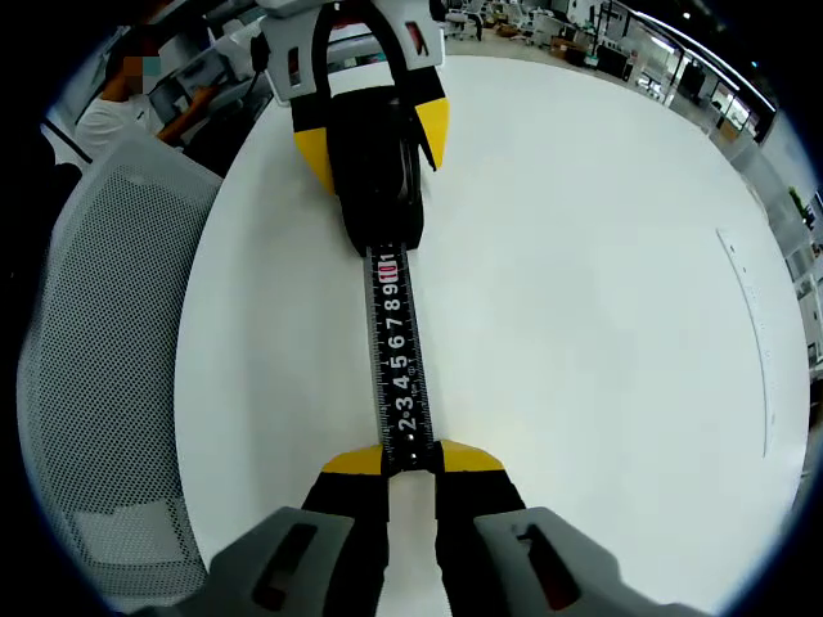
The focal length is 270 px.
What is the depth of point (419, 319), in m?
0.149
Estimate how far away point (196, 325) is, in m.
0.159
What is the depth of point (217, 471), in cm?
12.2
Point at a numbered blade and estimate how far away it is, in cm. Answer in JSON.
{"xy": [401, 397], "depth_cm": 12.3}
